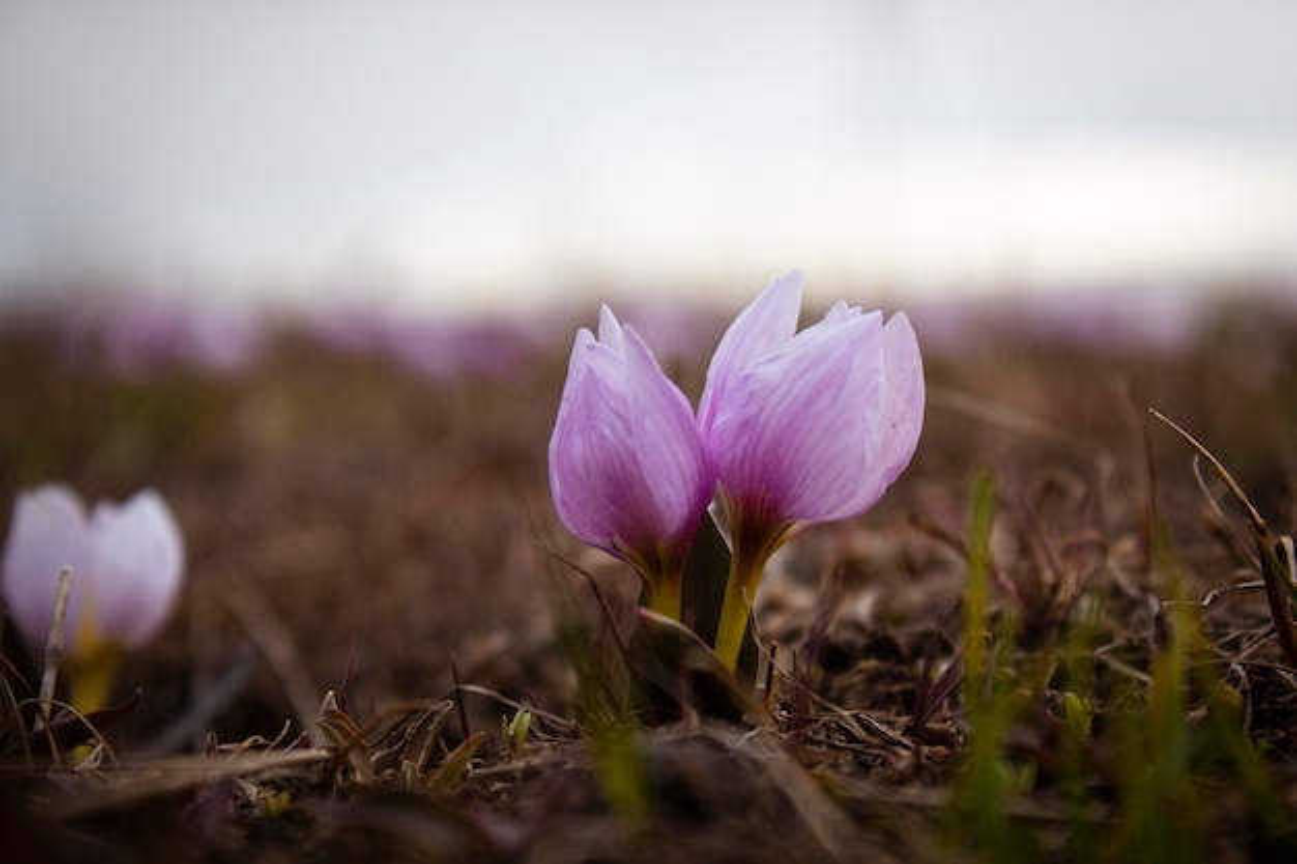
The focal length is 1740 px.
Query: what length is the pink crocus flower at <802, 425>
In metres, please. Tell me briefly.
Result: 0.056 m end to end.
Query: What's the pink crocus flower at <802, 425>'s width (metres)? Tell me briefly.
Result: 0.032 m
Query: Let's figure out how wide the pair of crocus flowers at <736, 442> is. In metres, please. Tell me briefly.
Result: I'd say 0.059 m.
